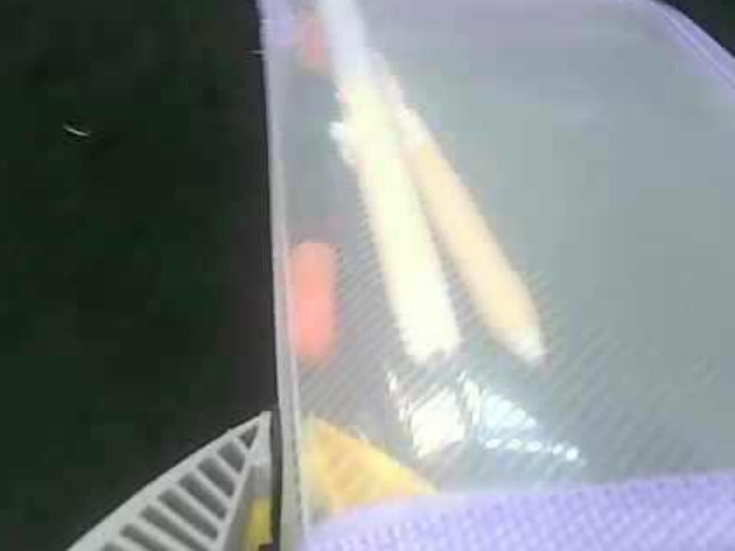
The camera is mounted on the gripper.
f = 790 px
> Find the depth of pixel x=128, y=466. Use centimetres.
The camera is 22.2 cm from pixel x=128, y=466.
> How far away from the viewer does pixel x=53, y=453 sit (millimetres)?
Roughly 220 mm from the viewpoint.
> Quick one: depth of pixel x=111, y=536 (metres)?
Approximately 0.085 m.
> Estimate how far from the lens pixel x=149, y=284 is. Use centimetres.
23.3 cm.
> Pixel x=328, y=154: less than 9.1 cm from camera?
no
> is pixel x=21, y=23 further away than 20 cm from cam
yes
